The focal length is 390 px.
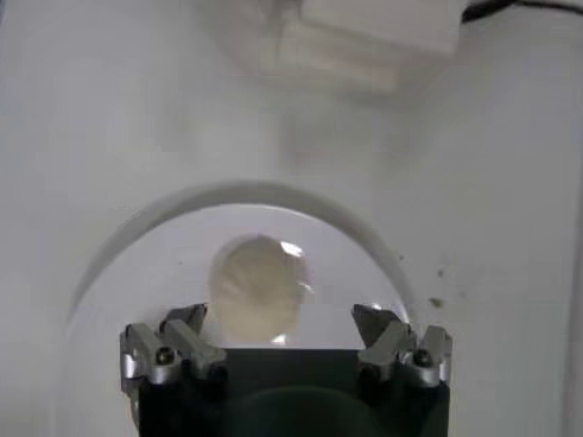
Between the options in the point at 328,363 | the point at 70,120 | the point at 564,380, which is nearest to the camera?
the point at 328,363

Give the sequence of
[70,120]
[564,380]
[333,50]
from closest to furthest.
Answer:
1. [333,50]
2. [70,120]
3. [564,380]

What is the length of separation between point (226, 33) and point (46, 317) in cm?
29.7

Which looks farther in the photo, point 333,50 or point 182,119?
point 182,119

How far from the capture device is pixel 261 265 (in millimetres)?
340

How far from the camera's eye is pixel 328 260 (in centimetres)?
34.6

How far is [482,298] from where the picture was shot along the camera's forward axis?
1.287 ft

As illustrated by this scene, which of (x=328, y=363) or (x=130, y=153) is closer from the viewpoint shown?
(x=328, y=363)

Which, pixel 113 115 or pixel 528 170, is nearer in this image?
pixel 113 115

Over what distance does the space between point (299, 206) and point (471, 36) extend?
24.8 centimetres

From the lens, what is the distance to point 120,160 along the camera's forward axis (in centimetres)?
33.2

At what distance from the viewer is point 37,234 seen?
31.6cm

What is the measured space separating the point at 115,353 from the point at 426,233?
0.30m

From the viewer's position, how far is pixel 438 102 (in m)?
0.39

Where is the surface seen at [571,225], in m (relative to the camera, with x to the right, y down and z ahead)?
(0.283, 0.007, 0.414)

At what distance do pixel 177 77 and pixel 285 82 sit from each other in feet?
0.33

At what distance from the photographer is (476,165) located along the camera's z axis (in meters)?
0.40

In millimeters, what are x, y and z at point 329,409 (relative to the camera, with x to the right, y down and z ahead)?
(12, 62, 128)

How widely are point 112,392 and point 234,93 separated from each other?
28.1 centimetres

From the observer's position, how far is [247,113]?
356mm

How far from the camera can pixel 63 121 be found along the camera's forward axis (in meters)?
0.33

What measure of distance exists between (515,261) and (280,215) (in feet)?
0.81

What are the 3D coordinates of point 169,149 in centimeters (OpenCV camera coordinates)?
(-11.0, -6.2, 34.1)
